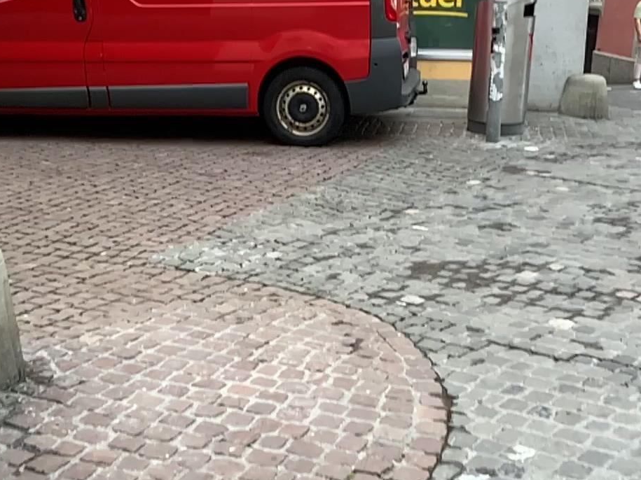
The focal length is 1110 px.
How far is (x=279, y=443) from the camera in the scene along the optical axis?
133 inches

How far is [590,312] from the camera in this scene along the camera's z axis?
4690 mm

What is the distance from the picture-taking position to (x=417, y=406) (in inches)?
146

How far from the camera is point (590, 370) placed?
4.03 metres

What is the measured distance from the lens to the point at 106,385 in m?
3.76
